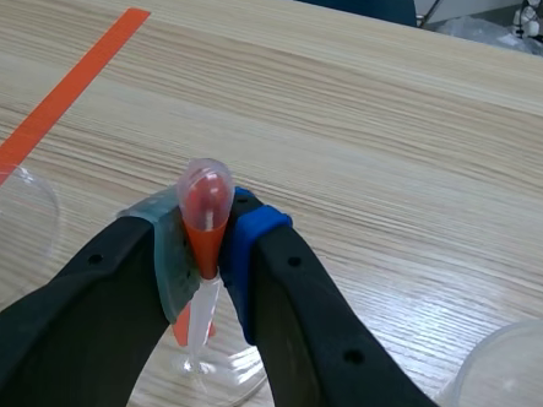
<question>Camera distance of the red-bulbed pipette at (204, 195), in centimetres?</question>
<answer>Around 9.9 cm.</answer>
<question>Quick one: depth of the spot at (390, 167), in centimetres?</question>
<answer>Around 30.2 cm.</answer>
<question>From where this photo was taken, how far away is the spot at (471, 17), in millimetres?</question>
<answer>Around 1450 mm.</answer>
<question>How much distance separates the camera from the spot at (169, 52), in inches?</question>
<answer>Around 13.9 in.</answer>
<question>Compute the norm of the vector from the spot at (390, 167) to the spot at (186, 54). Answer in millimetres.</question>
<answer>Around 171 mm.</answer>
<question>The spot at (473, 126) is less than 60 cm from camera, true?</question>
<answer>Yes.</answer>
